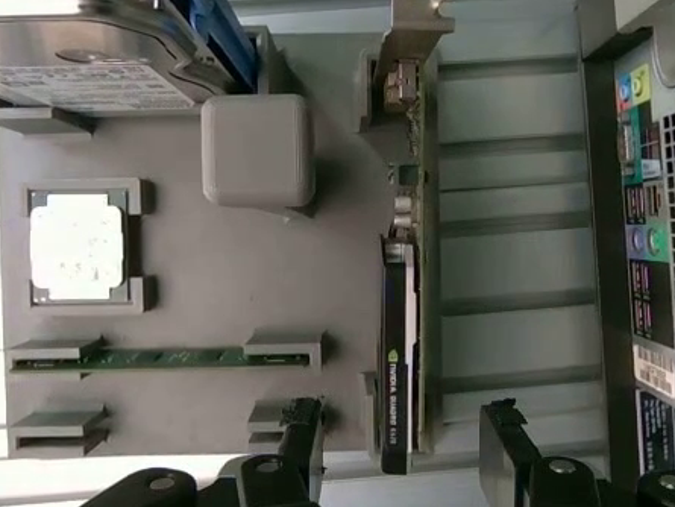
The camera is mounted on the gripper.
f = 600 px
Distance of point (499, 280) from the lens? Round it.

Point (499, 280) sits about 30 centimetres away.

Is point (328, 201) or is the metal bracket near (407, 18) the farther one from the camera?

Point (328, 201) is further away.

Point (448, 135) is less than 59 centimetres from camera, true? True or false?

true

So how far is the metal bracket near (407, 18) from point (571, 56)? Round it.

About 16 centimetres, straight-line.

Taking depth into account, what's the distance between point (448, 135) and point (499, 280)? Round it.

roughly 8 centimetres

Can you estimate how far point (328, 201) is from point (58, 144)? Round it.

Close to 14 centimetres.

